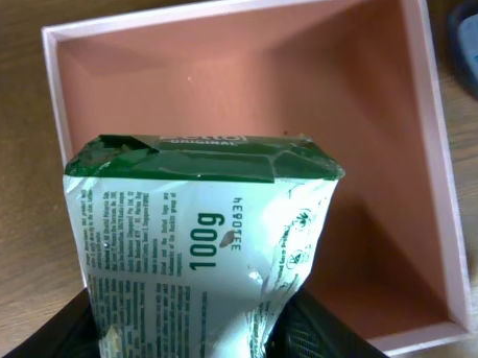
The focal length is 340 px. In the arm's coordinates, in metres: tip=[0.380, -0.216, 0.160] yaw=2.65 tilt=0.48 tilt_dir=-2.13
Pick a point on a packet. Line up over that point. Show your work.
Packet: at (197, 208)
Where the gripper would land: (193, 290)
Error right in the picture ≈ 0.000 m
Error up in the picture ≈ 0.026 m
Picture right, in the arm's axes = (cos(yaw), sin(yaw)) = (cos(2.65), sin(2.65)) = (-0.882, 0.472)
Picture up, in the arm's axes = (-sin(yaw), cos(yaw)) = (-0.472, -0.882)
Move = error right × picture right + error up × picture up = 0.000 × (-0.882, 0.472) + 0.026 × (-0.472, -0.882) = (-0.012, -0.023) m
Target = tip + move = (0.380, -0.216) + (-0.012, -0.023) = (0.368, -0.239) m
Distance to move = √((-0.012)² + (-0.023)²) = 0.026 m
Already lined up (within 0.02 m)? 0.026 ≥ 0.02, so no
